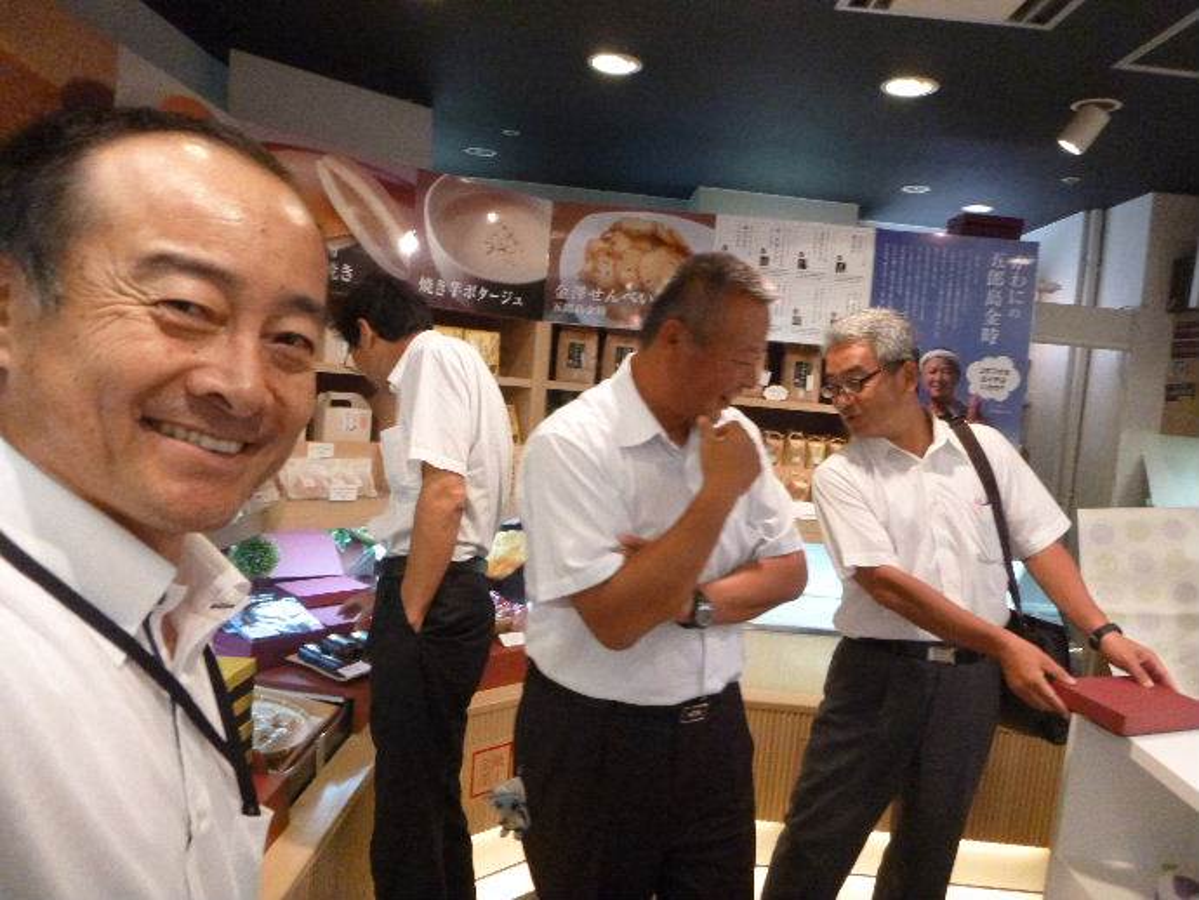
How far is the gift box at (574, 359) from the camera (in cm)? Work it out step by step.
Endpoints: (577, 328), (577, 383)
Real size ≈ 23.9 cm
Size in pixels = 383 − 328 = 55 px
Focal length ≈ 870 px
Depth = focal length × real size / size in pixels = 870 × 23.9 / 55 = 378.1 cm
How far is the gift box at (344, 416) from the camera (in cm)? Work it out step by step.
Endpoints: (313, 419), (372, 419)
Real size ≈ 20.5 cm
Size in pixels = 372 − 313 = 59 px
Depth = focal length × real size / size in pixels = 870 × 20.5 / 59 = 302.3 cm
